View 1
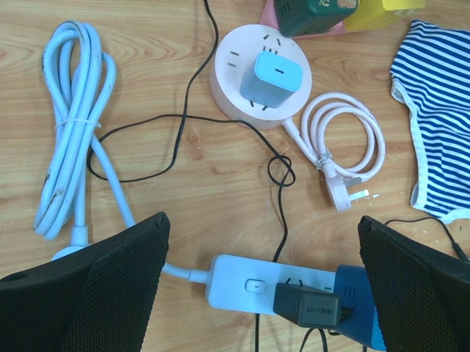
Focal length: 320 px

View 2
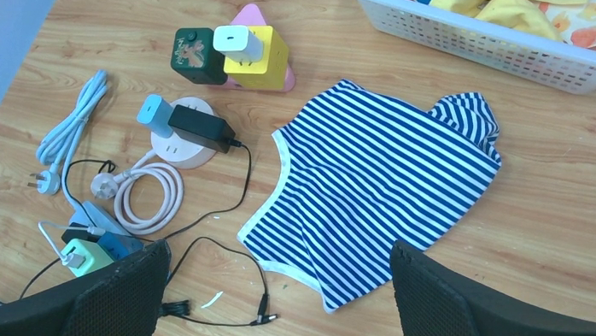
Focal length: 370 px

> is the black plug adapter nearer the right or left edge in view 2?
left
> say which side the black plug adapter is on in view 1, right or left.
right
